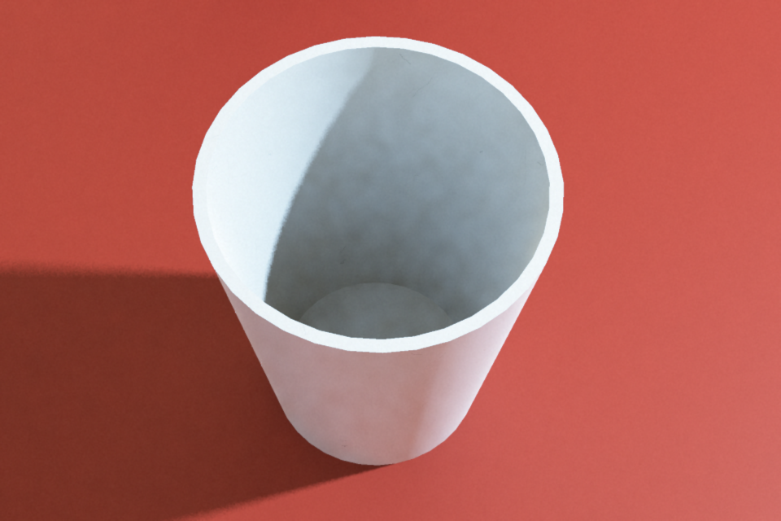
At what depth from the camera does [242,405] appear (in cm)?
38.8

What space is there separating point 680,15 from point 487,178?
0.148 m

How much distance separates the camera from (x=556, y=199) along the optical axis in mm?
307

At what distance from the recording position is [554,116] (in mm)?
438

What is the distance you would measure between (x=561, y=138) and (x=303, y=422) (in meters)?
0.131

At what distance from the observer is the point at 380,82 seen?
0.336 meters

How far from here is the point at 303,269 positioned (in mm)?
384

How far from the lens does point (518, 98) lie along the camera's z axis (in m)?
0.320

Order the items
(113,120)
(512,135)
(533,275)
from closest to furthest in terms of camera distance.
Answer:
(533,275) < (512,135) < (113,120)

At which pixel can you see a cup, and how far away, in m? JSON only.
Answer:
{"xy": [377, 234], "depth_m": 0.385}

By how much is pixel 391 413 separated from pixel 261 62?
0.515 ft

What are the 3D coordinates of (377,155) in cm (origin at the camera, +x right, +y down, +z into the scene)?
(-0.3, -2.7, 35.8)

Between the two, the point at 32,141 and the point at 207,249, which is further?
the point at 32,141

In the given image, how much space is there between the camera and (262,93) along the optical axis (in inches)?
12.69

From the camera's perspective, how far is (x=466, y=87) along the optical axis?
328 millimetres

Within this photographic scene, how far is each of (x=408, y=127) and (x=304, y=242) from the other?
0.159 ft

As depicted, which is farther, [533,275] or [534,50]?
[534,50]

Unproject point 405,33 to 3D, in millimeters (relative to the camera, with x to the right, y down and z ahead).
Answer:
(5, -74, 453)
